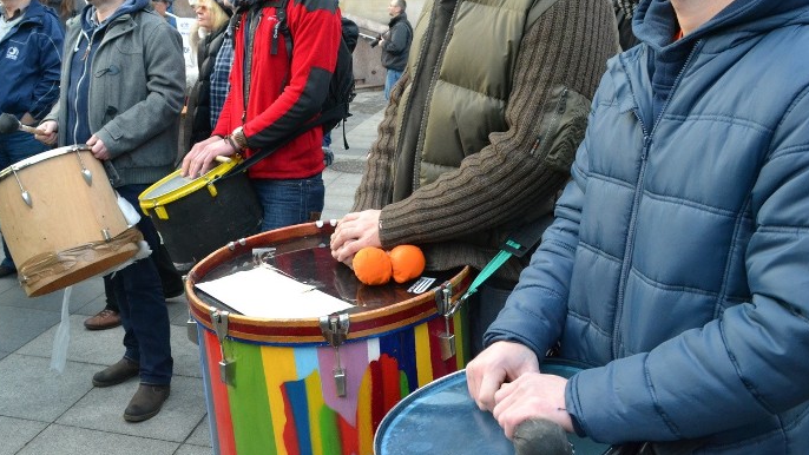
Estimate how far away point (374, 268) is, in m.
2.34
